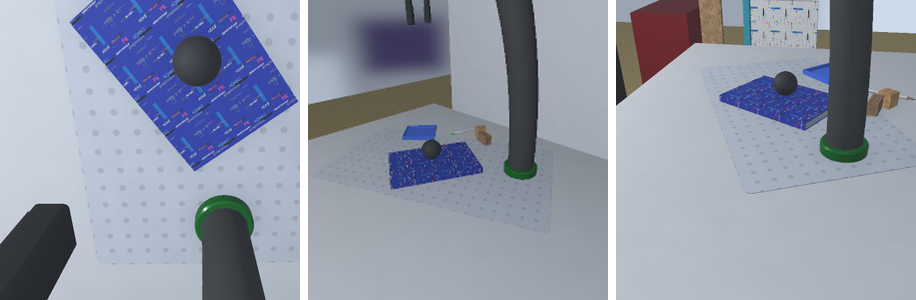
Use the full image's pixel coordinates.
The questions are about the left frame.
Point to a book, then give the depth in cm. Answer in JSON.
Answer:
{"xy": [153, 82], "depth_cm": 42.5}

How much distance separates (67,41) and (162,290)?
0.428m

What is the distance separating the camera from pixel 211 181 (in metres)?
0.487

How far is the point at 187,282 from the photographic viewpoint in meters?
0.568

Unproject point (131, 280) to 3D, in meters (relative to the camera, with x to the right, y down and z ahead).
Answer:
(-0.030, 0.223, 0.580)

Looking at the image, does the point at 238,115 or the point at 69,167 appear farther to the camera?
the point at 69,167

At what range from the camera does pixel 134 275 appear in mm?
575

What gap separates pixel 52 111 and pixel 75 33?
4.34 inches

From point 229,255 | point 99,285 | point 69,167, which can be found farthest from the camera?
point 99,285

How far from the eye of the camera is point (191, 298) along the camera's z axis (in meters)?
0.581

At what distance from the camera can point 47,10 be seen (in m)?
0.426

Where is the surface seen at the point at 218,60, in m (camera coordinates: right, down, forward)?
(0.077, -0.099, 0.362)

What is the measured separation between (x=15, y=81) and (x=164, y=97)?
0.198 m

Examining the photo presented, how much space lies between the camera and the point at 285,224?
0.500 metres

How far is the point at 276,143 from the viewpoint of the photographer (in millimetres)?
451

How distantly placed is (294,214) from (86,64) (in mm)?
372

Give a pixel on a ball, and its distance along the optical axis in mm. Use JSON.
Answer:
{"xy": [197, 60], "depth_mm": 352}

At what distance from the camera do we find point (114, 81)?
0.448 metres

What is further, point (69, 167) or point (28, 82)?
point (69, 167)
